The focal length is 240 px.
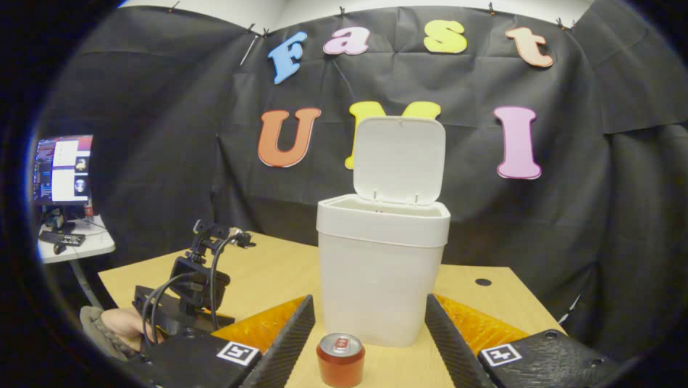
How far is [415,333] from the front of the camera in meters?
0.320

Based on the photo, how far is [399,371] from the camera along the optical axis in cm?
26.8

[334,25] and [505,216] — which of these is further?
[334,25]

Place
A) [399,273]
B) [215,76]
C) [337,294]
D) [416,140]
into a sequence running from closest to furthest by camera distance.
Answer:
[399,273]
[337,294]
[416,140]
[215,76]

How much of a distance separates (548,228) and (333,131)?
0.944 m

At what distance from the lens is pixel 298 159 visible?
0.957 m

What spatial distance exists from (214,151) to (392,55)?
0.981 metres

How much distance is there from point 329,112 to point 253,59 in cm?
70.7

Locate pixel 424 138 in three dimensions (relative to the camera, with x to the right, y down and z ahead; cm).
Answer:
(16.4, -13.2, 44.3)

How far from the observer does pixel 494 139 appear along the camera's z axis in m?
0.659

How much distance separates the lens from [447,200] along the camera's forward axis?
0.747 meters

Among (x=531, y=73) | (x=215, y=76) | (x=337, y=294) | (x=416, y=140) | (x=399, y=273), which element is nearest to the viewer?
(x=399, y=273)

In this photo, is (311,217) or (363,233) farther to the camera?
(311,217)

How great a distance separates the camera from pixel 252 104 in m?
1.052

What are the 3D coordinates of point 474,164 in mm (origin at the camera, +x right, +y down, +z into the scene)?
(447, -119, 700)

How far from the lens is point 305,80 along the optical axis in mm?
963

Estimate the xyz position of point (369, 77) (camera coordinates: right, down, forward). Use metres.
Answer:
(0.092, -0.550, 0.851)

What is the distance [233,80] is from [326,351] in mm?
1356

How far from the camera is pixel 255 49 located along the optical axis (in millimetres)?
1048

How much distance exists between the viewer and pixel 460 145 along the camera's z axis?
0.722 meters

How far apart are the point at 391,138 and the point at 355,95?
1.719ft

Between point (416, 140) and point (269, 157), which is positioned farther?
point (269, 157)

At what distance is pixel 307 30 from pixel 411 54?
640 mm
